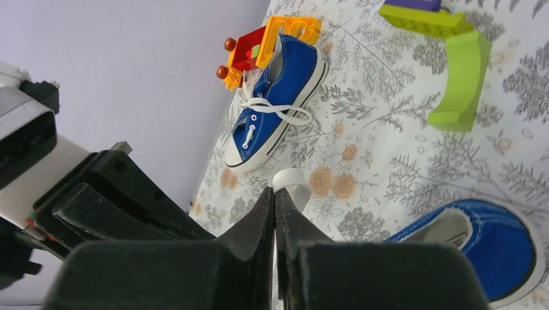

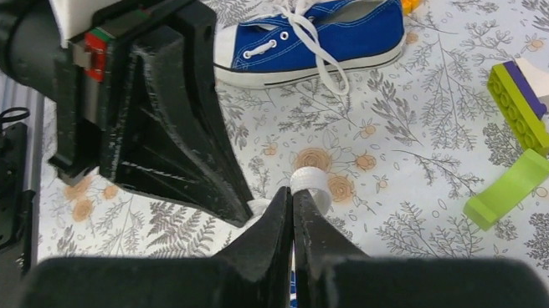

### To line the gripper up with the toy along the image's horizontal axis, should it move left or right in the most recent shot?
right

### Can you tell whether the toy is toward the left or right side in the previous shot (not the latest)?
right

